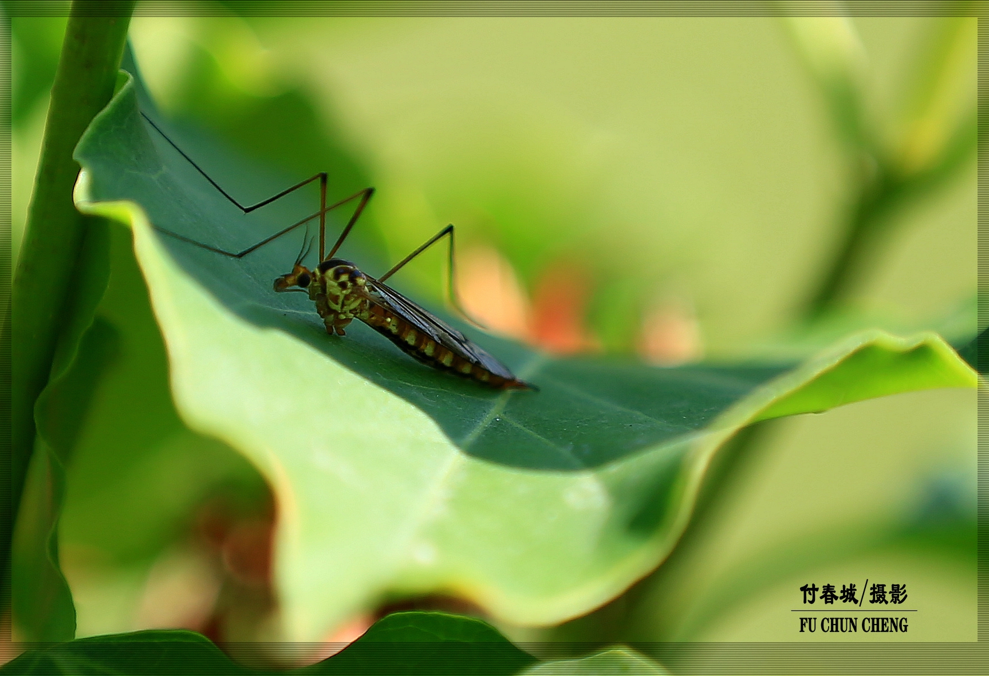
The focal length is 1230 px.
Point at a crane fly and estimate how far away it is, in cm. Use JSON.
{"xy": [367, 290], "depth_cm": 7.0}
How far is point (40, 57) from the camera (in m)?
0.073
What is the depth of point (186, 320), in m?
0.046
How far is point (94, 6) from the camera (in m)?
0.048
